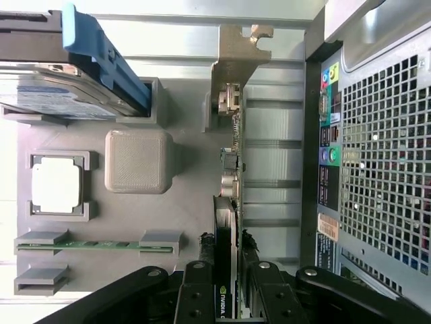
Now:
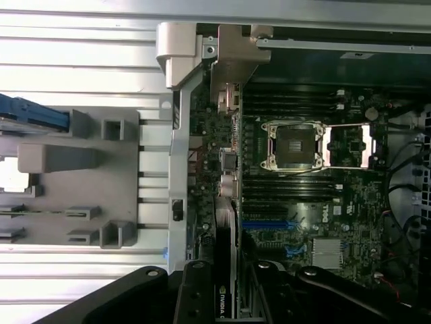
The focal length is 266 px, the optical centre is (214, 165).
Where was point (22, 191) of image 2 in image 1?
[69, 211]
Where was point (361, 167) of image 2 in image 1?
out of view
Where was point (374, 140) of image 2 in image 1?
out of view
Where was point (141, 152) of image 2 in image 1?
[247, 150]
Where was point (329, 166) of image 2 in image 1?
out of view
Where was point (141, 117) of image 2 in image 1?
[248, 96]
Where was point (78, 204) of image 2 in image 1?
[152, 231]
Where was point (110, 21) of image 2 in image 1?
out of view
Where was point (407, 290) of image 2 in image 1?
out of view
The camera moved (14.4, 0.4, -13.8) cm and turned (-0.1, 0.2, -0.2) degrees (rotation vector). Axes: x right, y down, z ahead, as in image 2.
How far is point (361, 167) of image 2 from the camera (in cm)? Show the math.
In image 1: out of view, so can't triangulate
Depth by eye ≈ 35.0 cm
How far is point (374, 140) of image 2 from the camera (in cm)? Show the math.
In image 1: out of view, so can't triangulate
Depth by eye ≈ 34.0 cm
